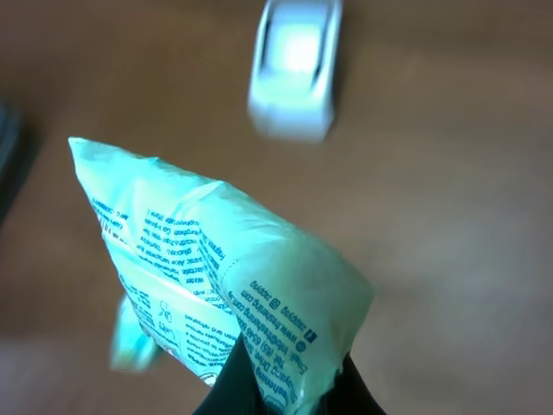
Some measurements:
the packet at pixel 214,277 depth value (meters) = 0.087
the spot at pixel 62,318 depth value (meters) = 0.491
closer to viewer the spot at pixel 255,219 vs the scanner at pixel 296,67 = spot at pixel 255,219
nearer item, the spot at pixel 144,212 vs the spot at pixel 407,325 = spot at pixel 144,212
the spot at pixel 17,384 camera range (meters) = 0.486
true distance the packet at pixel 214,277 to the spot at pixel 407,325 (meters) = 0.324
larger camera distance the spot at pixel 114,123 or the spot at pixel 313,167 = spot at pixel 114,123
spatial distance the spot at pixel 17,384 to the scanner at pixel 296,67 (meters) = 0.513
